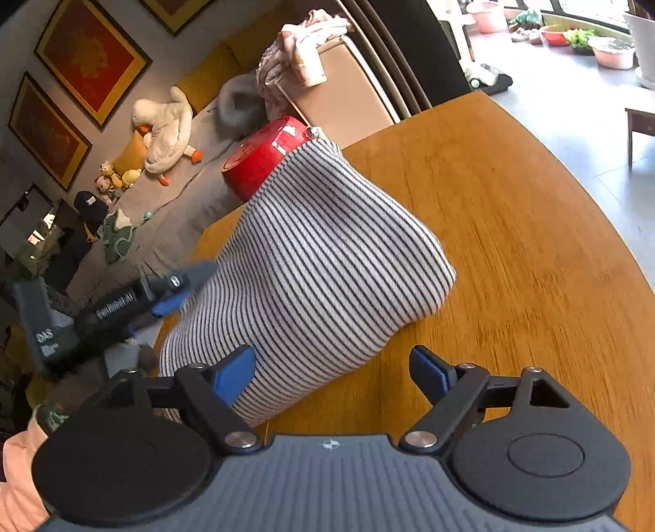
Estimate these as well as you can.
the spot at 125,63 z-depth: 123 cm
depth to the spot at 78,167: 178 cm
sensor-to-spot at 425,258 distance: 15 cm
the spot at 220,187-to-spot at 481,58 depth gap: 63 cm
the spot at 544,82 camera distance: 114 cm
depth of the spot at 71,226: 210 cm
